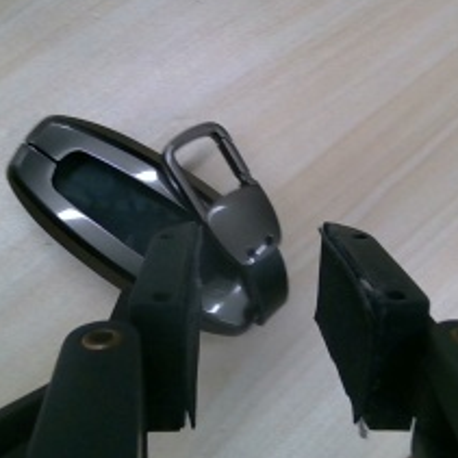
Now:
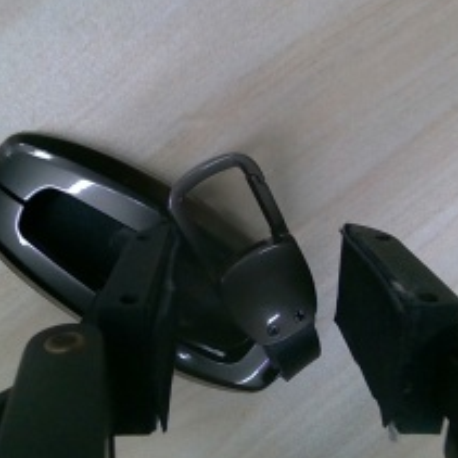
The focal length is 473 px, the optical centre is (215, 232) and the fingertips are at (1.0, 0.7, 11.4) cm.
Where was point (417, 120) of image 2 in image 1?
[342, 126]
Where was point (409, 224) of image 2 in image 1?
[346, 204]
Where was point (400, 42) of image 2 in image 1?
[324, 73]
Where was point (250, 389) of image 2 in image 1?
[232, 329]
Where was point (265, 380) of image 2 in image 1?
[246, 319]
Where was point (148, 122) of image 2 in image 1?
[149, 120]
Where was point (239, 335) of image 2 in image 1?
[222, 262]
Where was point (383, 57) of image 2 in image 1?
[313, 82]
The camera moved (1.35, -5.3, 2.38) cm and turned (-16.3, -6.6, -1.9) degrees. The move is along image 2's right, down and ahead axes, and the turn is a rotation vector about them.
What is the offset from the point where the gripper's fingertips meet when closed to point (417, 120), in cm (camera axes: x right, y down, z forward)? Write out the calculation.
In image 1: (342, 126)
Lens distortion: small
With the camera's turn undone = (342, 126) rotated by (16.3, 6.6, 1.9) degrees = (428, -32)
Shift in y = -32 - 120 = -152 px
Pixels from centre = -32 - 232 = -264 px
Depth = (focal length * move down - pixels from centre * move ahead) / shift = (473 * (-5.3) - (-264) * 2.38) / (-152) = (-2506.9 - (-628.32)) / (-152) = -1878.58 / (-152) = 12.4 cm
Right of the camera = (x - centre x) * depth / focal length = (417 - 215) * 12.4 / 473 = 5.3 cm
Down from the camera = (y - centre y) * depth / focal length = (120 - 232) * 12.4 / 473 = -2.9 cm
From the fingertips = (right, down, depth) - fingertips = (5.3, -2.9, 12.4) - (1.0, 0.7, 11.4) = (4.3, -3.6, 1.0) cm
Between the fingers? no
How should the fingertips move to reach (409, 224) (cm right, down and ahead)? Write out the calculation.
In image 1: (346, 204)
Lens distortion: small
With the camera's turn undone = (346, 204) rotated by (16.3, 6.6, 1.9) degrees = (421, 64)
Shift in y = 64 - 224 = -160 px
Pixels from centre = 64 - 232 = -168 px
Depth = (focal length * move down - pixels from centre * move ahead) / shift = (473 * (-5.3) - (-168) * 2.38) / (-160) = (-2506.9 - (-399.84)) / (-160) = -2107.06 / (-160) = 13.2 cm
Right of the camera = (x - centre x) * depth / focal length = (409 - 215) * 13.2 / 473 = 5.4 cm
Down from the camera = (y - centre y) * depth / focal length = (224 - 232) * 13.2 / 473 = -0.2 cm
From the fingertips = (right, down, depth) - fingertips = (5.4, -0.2, 13.2) - (1.0, 0.7, 11.4) = (4.4, -0.9, 1.8) cm
Between the fingers? no
